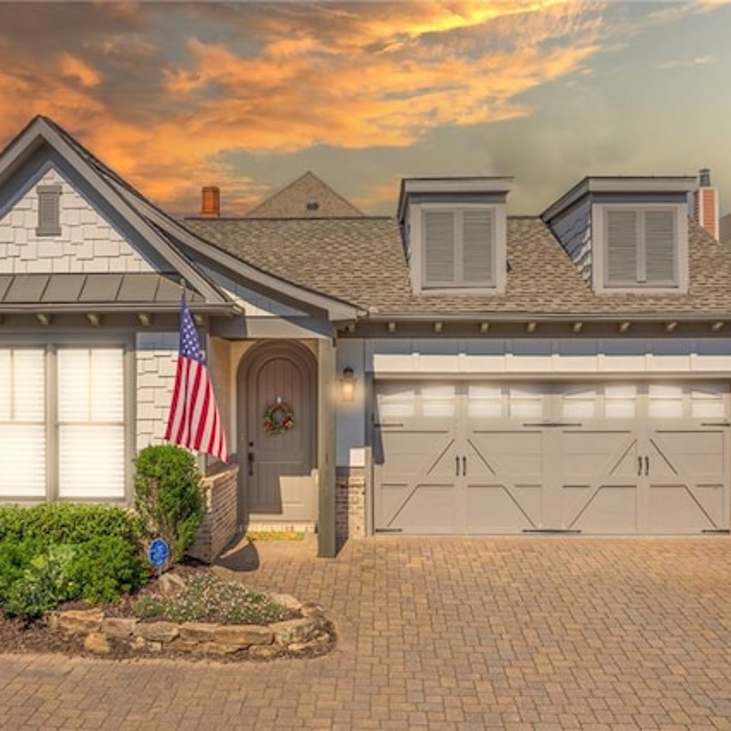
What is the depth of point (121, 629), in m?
6.77
